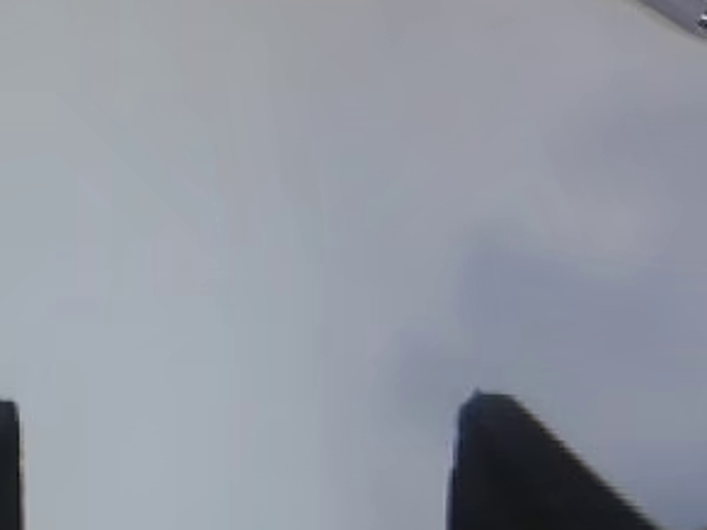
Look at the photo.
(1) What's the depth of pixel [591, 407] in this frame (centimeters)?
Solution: I'd say 37.7 cm.
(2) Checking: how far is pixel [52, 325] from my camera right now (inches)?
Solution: About 15.2 in.
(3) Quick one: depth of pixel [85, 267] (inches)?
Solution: It's about 15.5 in away.
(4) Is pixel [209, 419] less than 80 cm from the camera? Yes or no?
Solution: yes
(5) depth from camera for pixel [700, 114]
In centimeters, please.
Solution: About 41.3 cm from the camera.
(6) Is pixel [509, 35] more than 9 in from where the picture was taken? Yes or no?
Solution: yes
